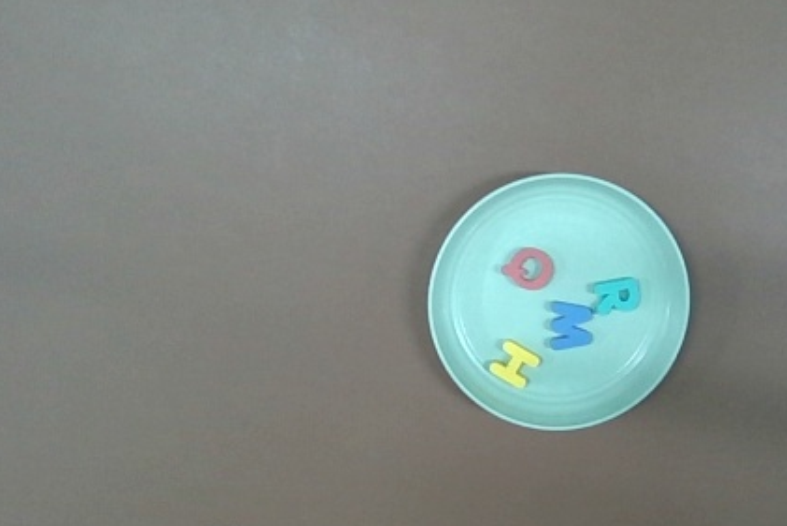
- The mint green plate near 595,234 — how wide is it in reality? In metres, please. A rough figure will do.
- 0.20 m
